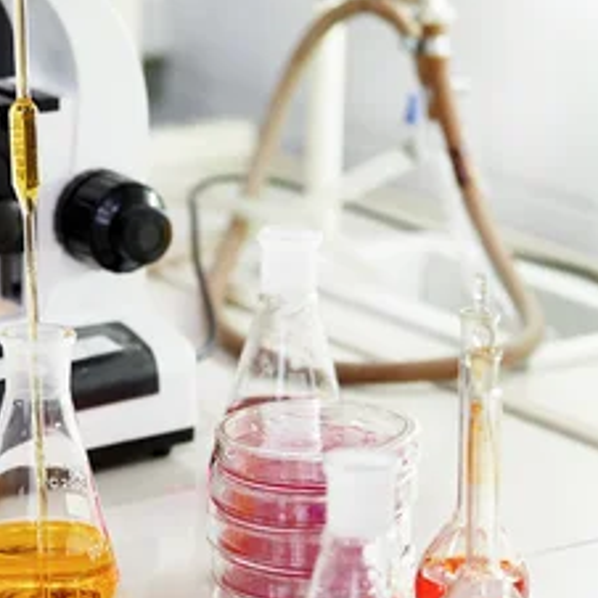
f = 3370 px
(1) What's the camera depth reading for the petri dish seen at (292,459)?
Options: 10 ft | 2 ft | 1 ft | 5 ft
Solution: 5 ft
